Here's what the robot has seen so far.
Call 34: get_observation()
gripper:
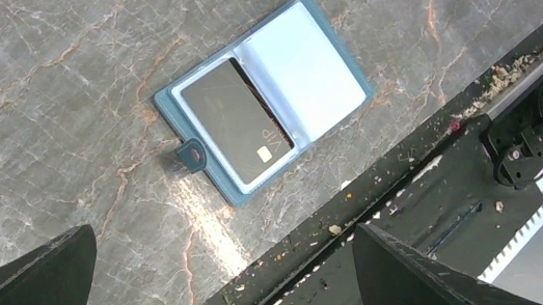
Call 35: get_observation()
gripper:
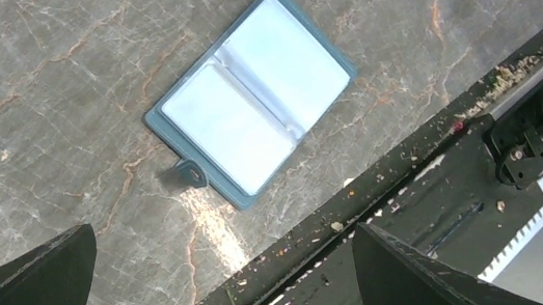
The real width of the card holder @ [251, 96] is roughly 10.0 cm.
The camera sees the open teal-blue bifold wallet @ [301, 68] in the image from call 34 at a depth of 35.6 cm.
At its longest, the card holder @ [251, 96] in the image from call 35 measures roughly 15.0 cm.
